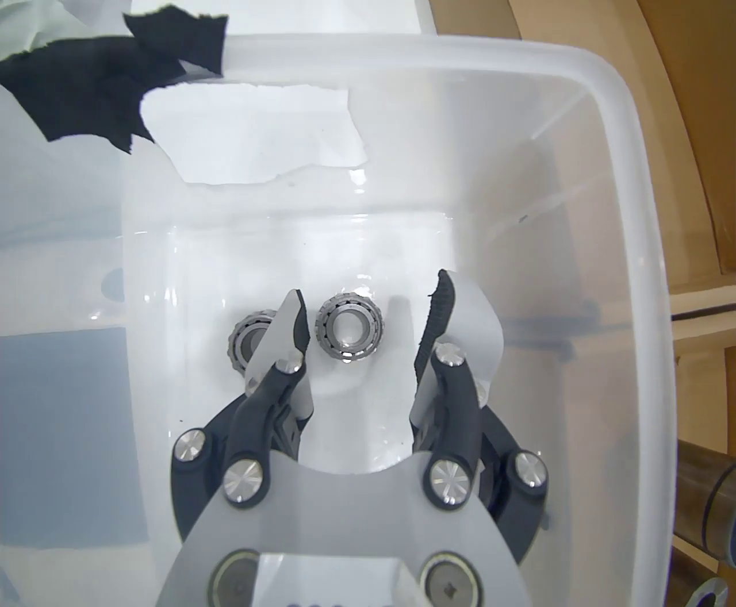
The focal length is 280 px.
### How far is the steel roller bearing located at (348,329) from me, looking through this camera? Use a full sentence.
The scene depth at the steel roller bearing located at (348,329) is 153 mm.

### How far is the spot at pixel (315,219) from me, looking through this camera? Use a full sentence.
The scene depth at the spot at pixel (315,219) is 163 mm.

### How far is the spot at pixel (293,211) from me, looking through this camera? Use a full sentence.
The scene depth at the spot at pixel (293,211) is 161 mm.

### How far is the spot at pixel (70,289) from me, looking through this camera? Use a full sentence.
The scene depth at the spot at pixel (70,289) is 150 mm.

### How far is the spot at pixel (488,54) from me, looking through this camera? Use a full sentence.
The scene depth at the spot at pixel (488,54) is 72 mm.

